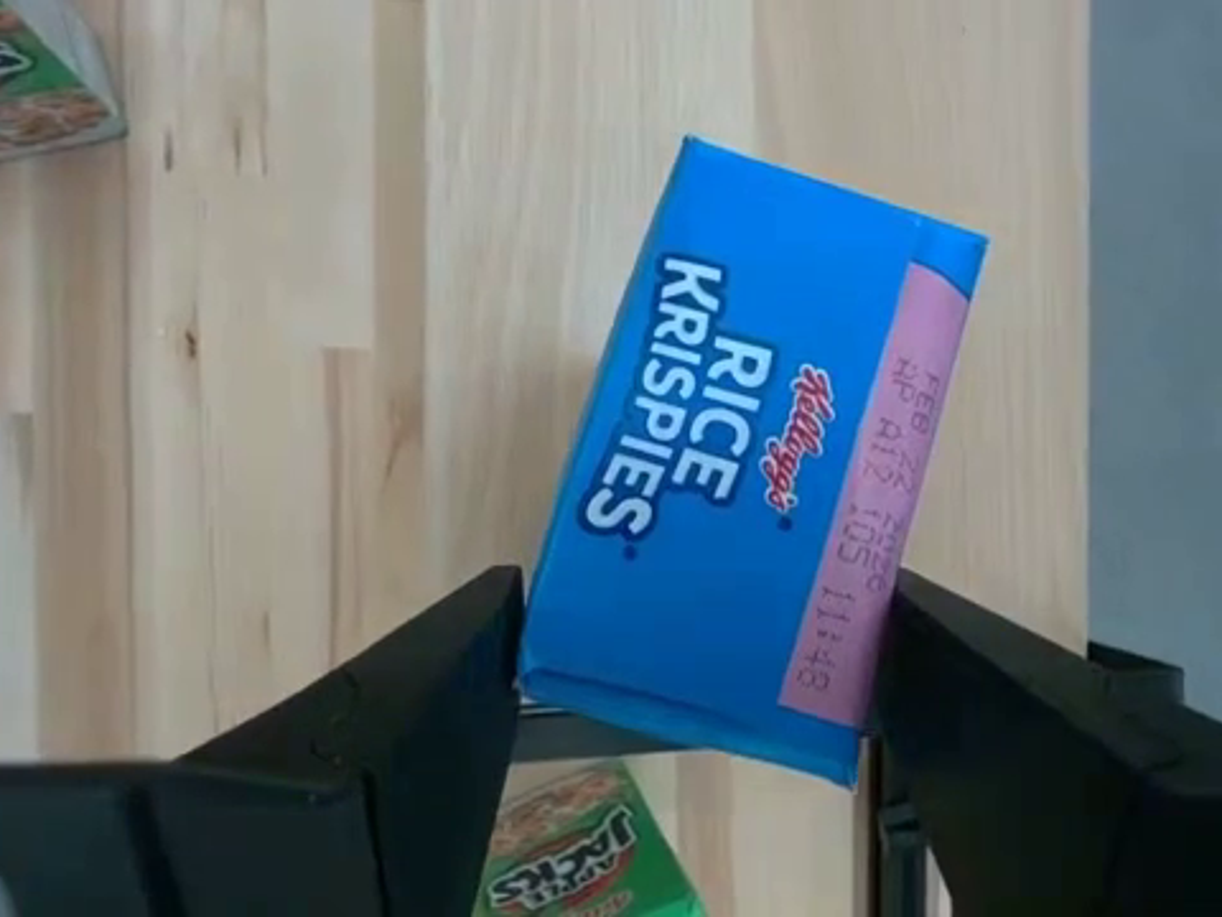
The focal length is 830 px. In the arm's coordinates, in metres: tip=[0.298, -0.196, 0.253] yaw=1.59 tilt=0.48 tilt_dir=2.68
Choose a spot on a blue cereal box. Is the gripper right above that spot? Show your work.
Blue cereal box: pixel (770, 393)
Spot straight below the gripper: (704, 606)
Error right in the image ≈ 0.002 m
Error up in the image ≈ 0.026 m
Image right, in the arm's axes = (cos(yaw), sin(yaw)) = (cos(1.59), sin(1.59)) = (-0.019, 1.000)
Image up, in the arm's axes = (-sin(yaw), cos(yaw)) = (-1.000, -0.019)
Move = error right * image right + error up * image up = 0.002 * (-0.019, 1.000) + 0.026 * (-1.000, -0.019) = (-0.026, 0.002) m
Goal = tip + move = (0.298, -0.196) + (-0.026, 0.002) = (0.272, -0.194) m
Length of the move = sqrt((-0.026)^2 + 0.002^2) = 0.026 m
Lined up (within 0.02 m)? 0.026 >= 0.02, so no
